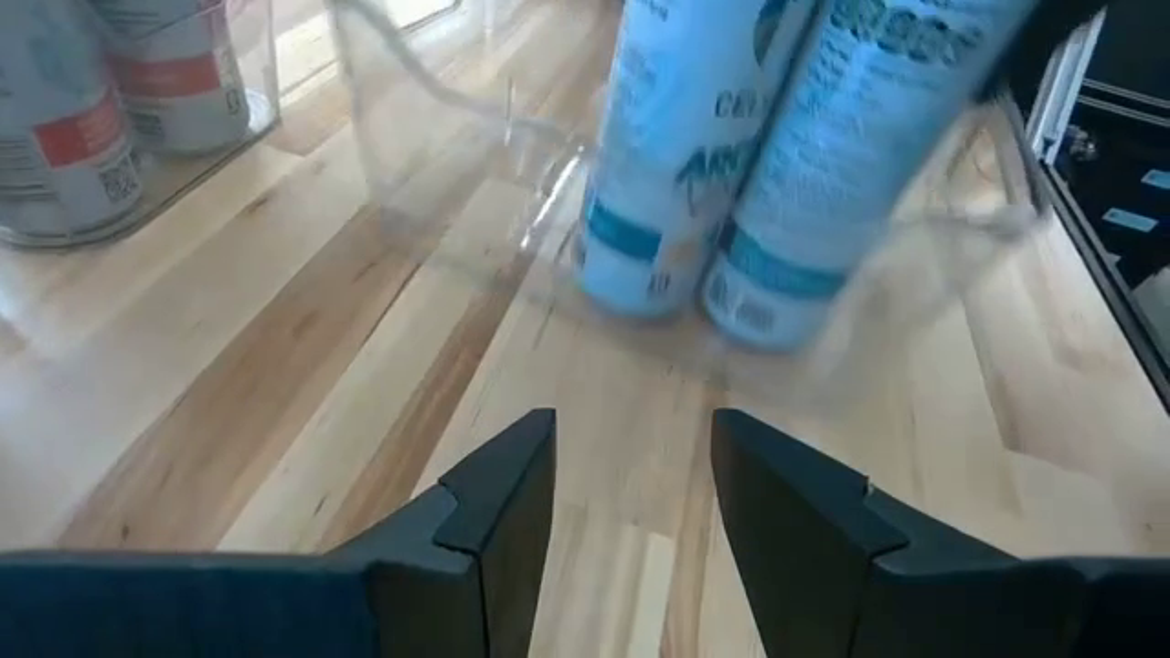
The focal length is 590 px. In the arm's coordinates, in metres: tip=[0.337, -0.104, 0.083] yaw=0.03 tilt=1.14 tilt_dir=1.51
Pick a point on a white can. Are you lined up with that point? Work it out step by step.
White can: at (169, 39)
Going straight down, the gripper lands at: (563, 619)
Error right in the image ≈ -0.184 m
Error up in the image ≈ 0.200 m
Image right, in the arm's axes = (cos(yaw), sin(yaw)) = (cos(0.03), sin(0.03)) = (1.000, 0.030)
Image up, in the arm's axes = (-sin(yaw), cos(yaw)) = (-0.030, 1.000)
Move = error right × image right + error up × image up = -0.184 × (1.000, 0.030) + 0.200 × (-0.030, 1.000) = (-0.190, 0.194) m
New position = tip + move = (0.337, -0.104) + (-0.190, 0.194) = (0.147, 0.090) m
Length of the move = √((-0.190)² + 0.194²) = 0.272 m
Lined up (within 0.02 m)? 0.272 ≥ 0.02, so no
